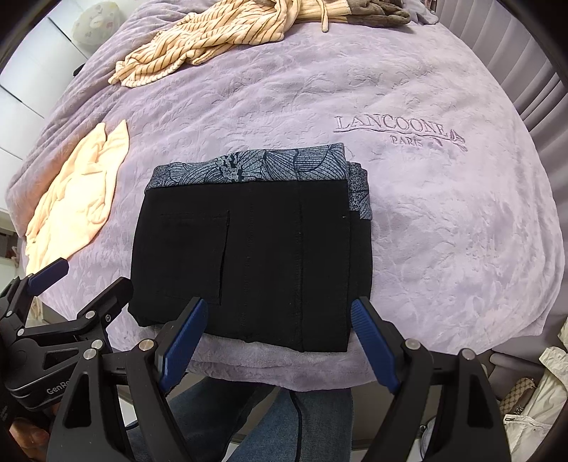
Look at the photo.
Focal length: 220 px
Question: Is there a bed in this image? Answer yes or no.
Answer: yes

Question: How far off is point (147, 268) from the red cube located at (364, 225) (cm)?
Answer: red cube not found

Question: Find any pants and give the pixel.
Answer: (248, 255)

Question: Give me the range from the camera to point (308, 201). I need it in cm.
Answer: 20

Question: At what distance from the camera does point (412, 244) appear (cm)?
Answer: 23

